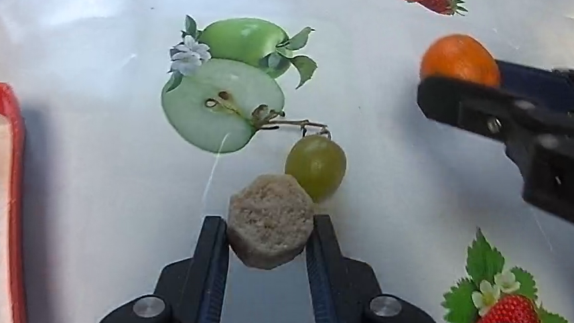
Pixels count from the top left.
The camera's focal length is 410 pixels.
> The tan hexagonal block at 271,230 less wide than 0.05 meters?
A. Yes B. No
A
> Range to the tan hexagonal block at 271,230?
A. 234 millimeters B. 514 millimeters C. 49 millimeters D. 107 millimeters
D
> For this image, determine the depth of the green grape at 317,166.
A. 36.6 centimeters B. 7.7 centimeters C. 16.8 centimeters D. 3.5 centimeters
C
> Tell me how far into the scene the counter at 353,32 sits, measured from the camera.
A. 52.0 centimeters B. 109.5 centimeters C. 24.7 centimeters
C
